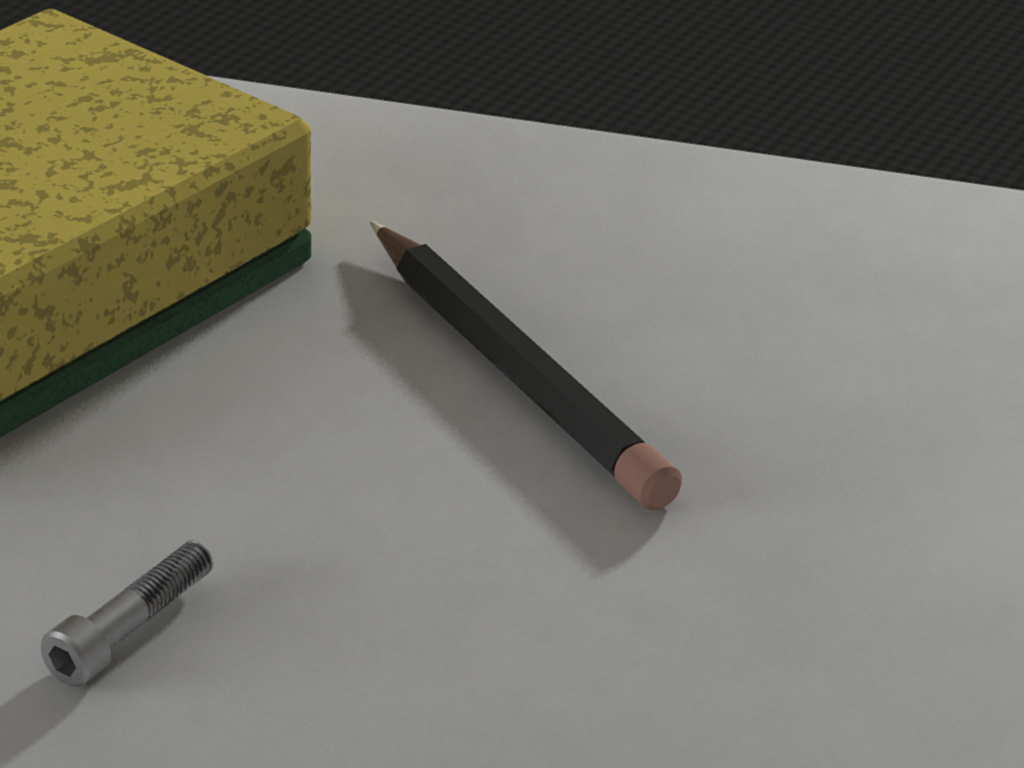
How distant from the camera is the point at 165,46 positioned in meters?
2.579

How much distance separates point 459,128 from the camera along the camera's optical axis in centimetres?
60.4

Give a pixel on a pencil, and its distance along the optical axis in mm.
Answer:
(535, 372), 520 mm

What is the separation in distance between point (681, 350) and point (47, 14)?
135 mm

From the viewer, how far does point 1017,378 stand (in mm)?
536

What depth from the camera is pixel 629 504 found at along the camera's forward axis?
502 millimetres

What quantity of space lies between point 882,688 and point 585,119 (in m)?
2.047

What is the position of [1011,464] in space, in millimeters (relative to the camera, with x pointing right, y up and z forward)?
(82, -13, 514)

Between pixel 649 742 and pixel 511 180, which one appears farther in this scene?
pixel 511 180

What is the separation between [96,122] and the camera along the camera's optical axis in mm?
542

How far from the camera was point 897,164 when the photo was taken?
2.450 metres

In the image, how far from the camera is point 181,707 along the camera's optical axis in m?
0.456

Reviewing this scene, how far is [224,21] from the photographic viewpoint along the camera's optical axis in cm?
261.9

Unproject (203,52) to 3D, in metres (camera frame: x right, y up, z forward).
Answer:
(-0.253, 0.272, 2.572)

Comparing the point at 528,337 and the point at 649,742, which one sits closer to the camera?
the point at 649,742

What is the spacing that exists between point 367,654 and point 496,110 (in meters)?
2.053

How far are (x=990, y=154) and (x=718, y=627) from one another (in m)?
2.033

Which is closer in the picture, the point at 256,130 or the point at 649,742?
the point at 649,742
